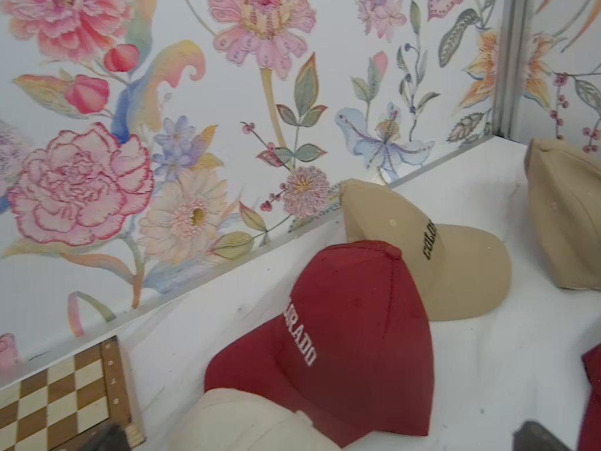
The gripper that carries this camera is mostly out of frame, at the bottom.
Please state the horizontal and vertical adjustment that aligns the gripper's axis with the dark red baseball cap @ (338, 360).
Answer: right: 13 mm, down: 156 mm
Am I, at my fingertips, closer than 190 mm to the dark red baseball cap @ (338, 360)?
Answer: nope
